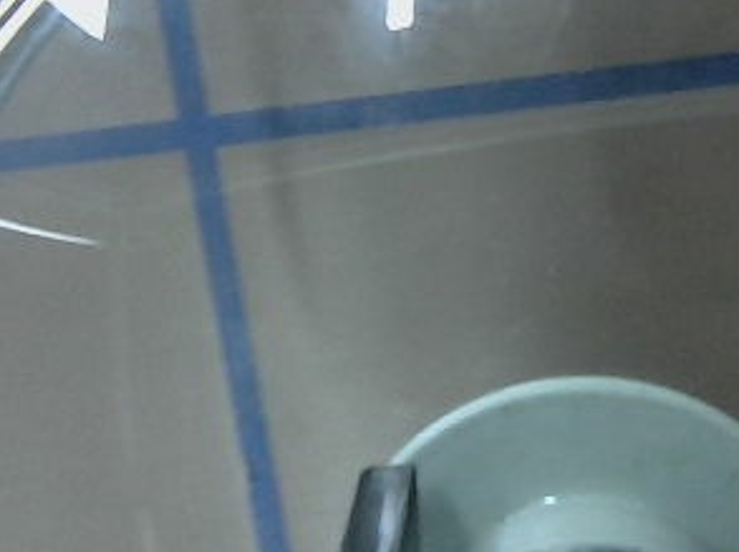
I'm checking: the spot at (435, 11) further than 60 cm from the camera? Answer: no
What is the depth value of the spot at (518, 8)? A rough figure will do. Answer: 35 cm
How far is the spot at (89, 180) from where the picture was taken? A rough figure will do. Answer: 38 cm
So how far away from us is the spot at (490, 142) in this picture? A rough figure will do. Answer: 36 cm
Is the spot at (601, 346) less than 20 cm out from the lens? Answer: no
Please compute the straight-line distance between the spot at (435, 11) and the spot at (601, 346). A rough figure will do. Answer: 12 cm
